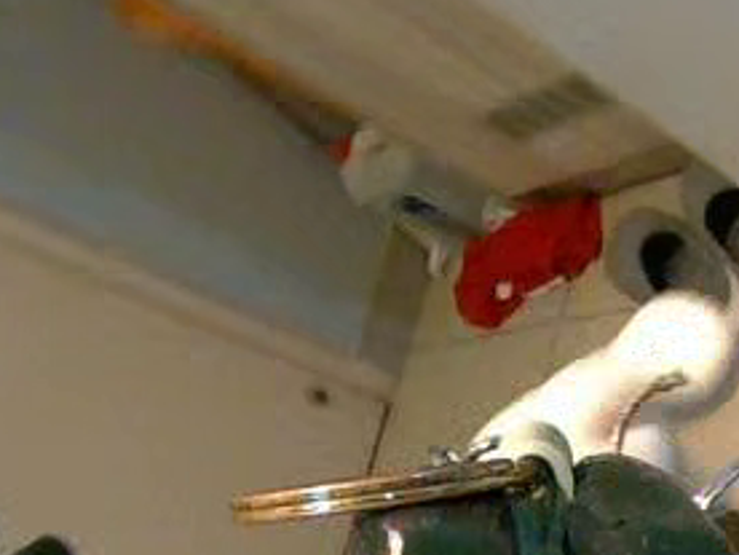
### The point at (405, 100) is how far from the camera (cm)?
123.1 centimeters

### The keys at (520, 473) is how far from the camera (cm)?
8.5 centimeters

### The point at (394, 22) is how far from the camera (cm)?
110.4 centimeters

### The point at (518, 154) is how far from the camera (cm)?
126.0 centimeters

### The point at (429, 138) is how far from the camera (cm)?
128.7 centimeters

